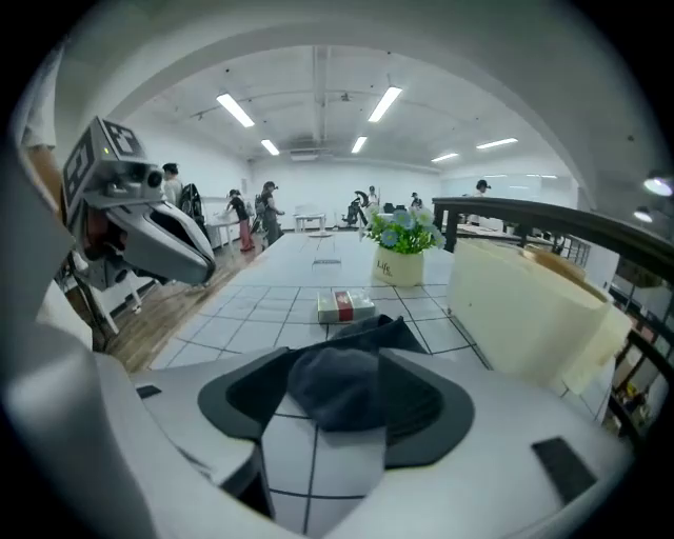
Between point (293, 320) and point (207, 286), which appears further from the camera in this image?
point (207, 286)

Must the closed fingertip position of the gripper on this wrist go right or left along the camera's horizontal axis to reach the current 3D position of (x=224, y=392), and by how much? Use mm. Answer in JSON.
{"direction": "left", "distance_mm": 32}

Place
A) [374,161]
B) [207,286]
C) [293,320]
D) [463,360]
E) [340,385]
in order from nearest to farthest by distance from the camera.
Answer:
[340,385] → [463,360] → [293,320] → [207,286] → [374,161]

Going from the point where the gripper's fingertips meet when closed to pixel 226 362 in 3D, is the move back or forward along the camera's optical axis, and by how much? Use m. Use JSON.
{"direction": "back", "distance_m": 0.049}

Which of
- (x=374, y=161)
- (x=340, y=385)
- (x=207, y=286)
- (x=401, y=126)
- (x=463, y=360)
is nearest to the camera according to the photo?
(x=340, y=385)

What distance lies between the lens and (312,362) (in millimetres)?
150

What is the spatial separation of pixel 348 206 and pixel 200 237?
5788 millimetres

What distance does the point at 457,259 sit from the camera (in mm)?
215

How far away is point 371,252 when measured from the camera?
591 millimetres

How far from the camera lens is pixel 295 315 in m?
0.250

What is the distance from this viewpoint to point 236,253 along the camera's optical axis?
335.1 cm

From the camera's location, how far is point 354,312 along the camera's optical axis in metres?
0.233

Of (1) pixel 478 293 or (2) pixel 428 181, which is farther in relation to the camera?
(2) pixel 428 181

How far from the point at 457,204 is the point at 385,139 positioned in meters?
4.981

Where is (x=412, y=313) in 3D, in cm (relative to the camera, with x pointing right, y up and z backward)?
(12.9, -7.5, -25.0)

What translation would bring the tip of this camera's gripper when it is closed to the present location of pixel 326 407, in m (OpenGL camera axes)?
(-0.001, -0.067, -0.005)

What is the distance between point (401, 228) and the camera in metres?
0.286

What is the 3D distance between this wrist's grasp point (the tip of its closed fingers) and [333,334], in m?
0.112

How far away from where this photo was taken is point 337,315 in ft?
0.758

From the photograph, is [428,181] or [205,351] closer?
[205,351]

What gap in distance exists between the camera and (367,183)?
5.179m

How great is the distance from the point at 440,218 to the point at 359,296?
0.960 meters

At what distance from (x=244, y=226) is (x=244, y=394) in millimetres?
4041

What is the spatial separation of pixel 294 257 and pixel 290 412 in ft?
1.544

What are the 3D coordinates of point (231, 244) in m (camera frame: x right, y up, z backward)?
(-2.410, 0.558, -3.239)

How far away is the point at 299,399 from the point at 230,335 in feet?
0.479

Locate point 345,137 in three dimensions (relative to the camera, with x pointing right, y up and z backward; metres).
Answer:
(0.298, 4.073, -4.079)
